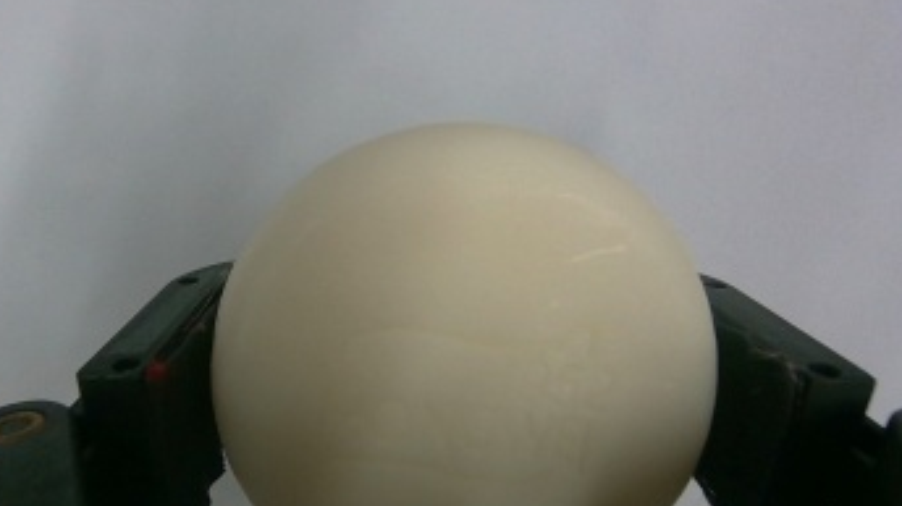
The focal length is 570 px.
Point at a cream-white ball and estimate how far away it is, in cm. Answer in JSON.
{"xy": [465, 344], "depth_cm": 6.7}
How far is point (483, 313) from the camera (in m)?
0.067
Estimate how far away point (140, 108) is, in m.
0.148
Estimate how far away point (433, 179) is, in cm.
6.9
